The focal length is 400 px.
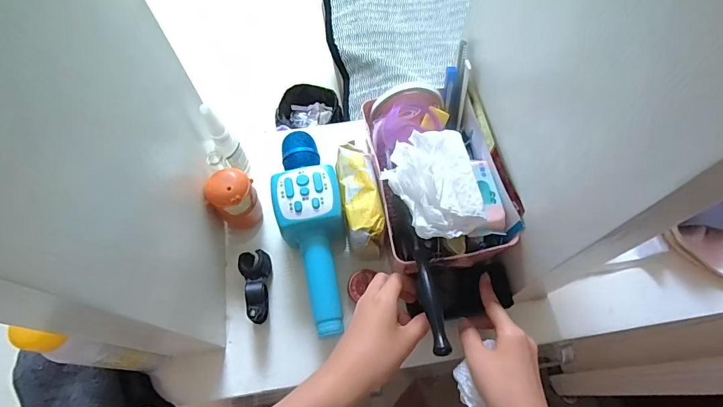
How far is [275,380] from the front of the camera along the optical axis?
0.42m

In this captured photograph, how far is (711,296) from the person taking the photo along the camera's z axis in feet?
1.48

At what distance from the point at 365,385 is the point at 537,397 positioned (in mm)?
147

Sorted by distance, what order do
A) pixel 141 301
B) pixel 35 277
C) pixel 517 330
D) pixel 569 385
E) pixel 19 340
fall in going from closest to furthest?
pixel 19 340
pixel 517 330
pixel 35 277
pixel 141 301
pixel 569 385

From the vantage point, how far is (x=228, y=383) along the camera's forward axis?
1.387 feet

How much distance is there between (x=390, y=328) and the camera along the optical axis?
34.0 centimetres

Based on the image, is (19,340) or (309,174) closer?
(19,340)

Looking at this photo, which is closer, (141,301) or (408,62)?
(141,301)

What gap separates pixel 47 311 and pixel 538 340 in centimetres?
53.4

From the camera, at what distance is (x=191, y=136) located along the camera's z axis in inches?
19.42

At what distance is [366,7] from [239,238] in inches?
44.52

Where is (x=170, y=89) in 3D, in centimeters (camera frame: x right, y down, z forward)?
(-21.1, -12.6, 43.9)

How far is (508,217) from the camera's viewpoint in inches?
15.30

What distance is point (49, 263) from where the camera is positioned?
40.3cm

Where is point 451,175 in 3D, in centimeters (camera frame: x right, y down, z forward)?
(8.6, -2.7, 38.2)

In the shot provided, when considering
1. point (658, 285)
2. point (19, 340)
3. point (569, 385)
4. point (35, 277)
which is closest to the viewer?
point (19, 340)

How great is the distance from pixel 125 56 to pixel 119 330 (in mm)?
346

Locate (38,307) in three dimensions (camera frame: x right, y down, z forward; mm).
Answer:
(-335, 108, 412)

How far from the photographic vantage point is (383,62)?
1202mm

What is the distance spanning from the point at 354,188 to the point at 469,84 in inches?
6.64

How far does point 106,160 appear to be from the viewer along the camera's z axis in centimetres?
41.7

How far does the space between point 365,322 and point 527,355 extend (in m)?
0.15

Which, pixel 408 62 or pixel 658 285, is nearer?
pixel 658 285
